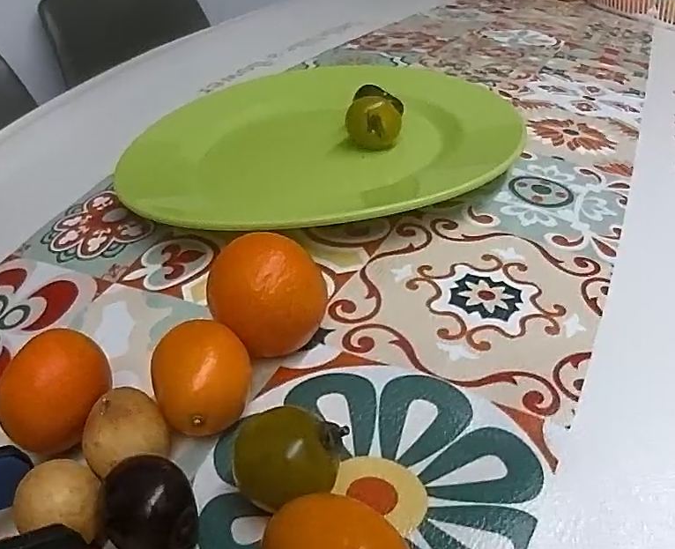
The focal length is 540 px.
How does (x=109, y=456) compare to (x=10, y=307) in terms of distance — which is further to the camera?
(x=10, y=307)

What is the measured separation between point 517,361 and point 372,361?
48 millimetres

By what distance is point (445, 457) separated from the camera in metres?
0.142

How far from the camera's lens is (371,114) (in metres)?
0.278

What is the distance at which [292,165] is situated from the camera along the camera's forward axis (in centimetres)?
28.7

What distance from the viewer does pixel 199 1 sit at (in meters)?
1.288

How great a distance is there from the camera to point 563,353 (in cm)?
17.0

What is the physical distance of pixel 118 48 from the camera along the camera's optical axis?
1029 millimetres

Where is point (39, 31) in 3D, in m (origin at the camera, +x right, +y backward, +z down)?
(-0.598, -0.936, -0.553)

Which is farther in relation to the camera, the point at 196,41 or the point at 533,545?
the point at 196,41

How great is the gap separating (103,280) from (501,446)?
184 mm

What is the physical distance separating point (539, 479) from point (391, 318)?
0.077m

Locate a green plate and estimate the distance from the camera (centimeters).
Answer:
(243, 170), 28.9 centimeters

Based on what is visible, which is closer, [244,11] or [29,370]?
[29,370]

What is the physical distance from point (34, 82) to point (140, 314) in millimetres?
1023

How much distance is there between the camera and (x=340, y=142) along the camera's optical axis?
0.996 feet

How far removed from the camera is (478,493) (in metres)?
0.133

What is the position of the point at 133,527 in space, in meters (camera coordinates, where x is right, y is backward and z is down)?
(-0.049, -0.112, 0.057)
